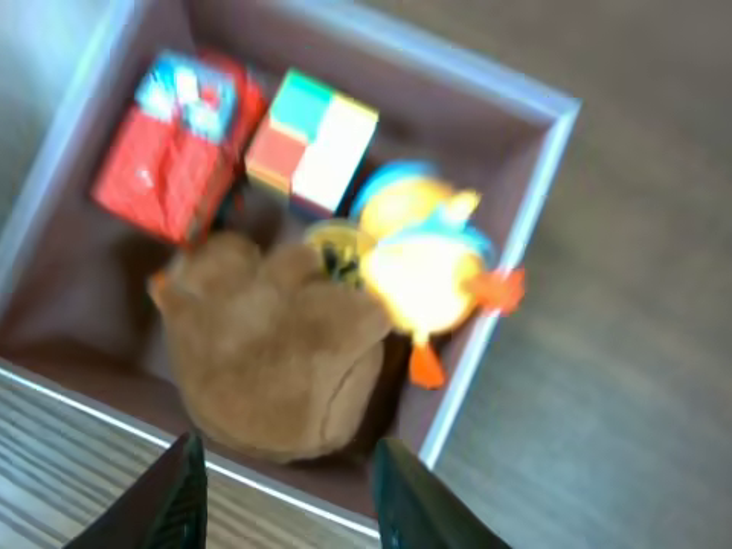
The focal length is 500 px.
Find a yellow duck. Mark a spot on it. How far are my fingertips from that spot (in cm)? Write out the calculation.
Where the fingertips would meet: pixel (299, 454), depth: about 9.5 cm
Yellow duck: pixel (424, 266), depth: about 21.1 cm
Forward = object depth - fingertip depth = 21.1 - 9.5 = 11.6 cm
Right of the fingertips: about 5.3 cm
Down from the fingertips: about -3.8 cm
Straight-line distance = sqrt(forward^2 + right^2 + down^2) = sqrt(11.6^2 + 5.3^2 + (-3.8)^2) = 13.3 cm
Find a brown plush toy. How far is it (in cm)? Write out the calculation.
Pixel: (276, 333)
Edges: (165, 321), (378, 374)
Size in pixels = sqrt((378 - 165)^2 + (374 - 321)^2) = 219 px
Physical size: about 9.8 cm
Distance = focal length * physical size / size in pixels = 500 * 9.8 / 219 = 22.4 cm
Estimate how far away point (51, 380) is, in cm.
20.2
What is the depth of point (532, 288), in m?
0.30
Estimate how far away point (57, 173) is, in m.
0.21
